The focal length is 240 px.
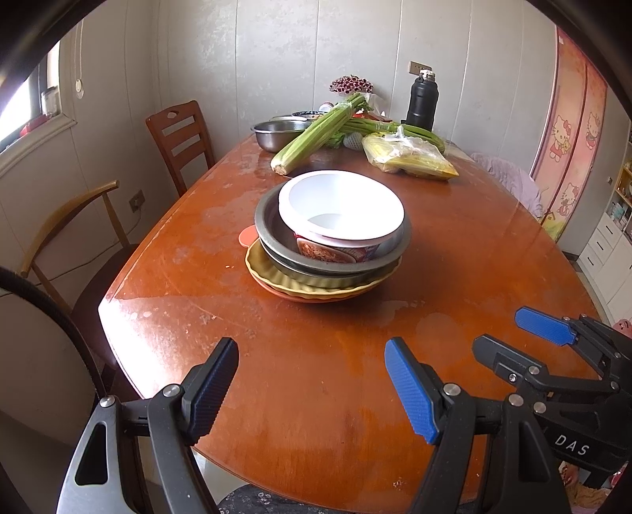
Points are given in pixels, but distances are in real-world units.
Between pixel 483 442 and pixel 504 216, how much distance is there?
0.484m

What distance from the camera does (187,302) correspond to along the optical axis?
22.6 cm

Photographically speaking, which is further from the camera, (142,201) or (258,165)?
(142,201)

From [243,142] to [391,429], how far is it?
2.442ft

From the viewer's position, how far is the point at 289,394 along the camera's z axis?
171 millimetres

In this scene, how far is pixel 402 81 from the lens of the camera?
2.809 feet

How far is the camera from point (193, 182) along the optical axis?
1273mm

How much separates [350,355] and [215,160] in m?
1.379

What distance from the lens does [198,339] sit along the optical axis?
7.82 inches

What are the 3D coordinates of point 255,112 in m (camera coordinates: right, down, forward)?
(-0.298, -0.843, 1.017)

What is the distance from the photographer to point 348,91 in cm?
81.9

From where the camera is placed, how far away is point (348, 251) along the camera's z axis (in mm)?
176

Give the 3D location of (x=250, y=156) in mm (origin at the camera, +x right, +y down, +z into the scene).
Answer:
(-154, -290, 524)

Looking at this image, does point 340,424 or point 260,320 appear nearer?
point 340,424

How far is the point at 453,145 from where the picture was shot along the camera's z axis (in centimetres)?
84.1

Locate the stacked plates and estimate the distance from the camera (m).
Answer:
[312,291], 0.182 m

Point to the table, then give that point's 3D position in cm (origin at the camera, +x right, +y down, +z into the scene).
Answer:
[316,376], at (0.2, 8.0, 18.2)

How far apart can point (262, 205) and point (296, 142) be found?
0.287 m

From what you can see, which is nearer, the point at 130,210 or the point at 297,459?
the point at 297,459
